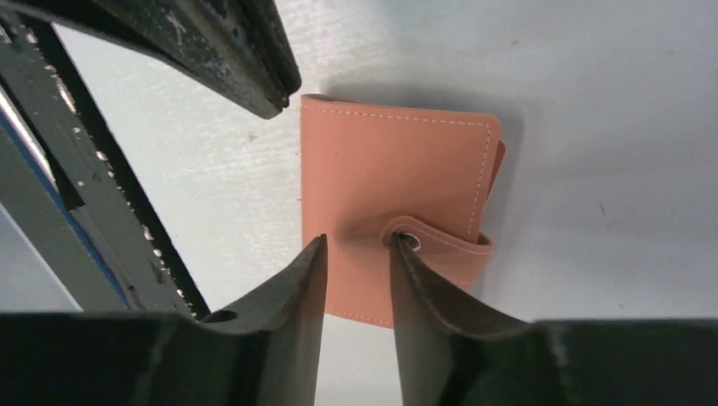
how far ahead of the gripper tips is the card holder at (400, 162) along its axis
=> Approx. 15 mm.
Is the pointing axis of your fingers within 50 mm of the card holder?
=> yes
